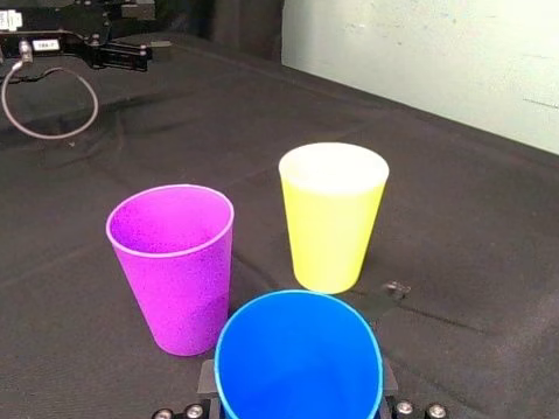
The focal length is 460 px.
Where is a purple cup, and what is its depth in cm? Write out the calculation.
Position in the image: (169, 232)
Edges: (162, 349), (172, 186)
Apparent size = sqrt((172 - 162)**2 + (349 - 186)**2) = 163 px
Real size ~ 9.2 cm
Distance from the camera = focal length * real size / apparent size = 460 * 9.2 / 163 = 26.0 cm
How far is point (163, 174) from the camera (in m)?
0.435
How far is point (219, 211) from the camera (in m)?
0.248
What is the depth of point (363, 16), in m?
0.878
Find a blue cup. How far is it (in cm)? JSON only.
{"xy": [299, 364], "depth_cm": 18.8}
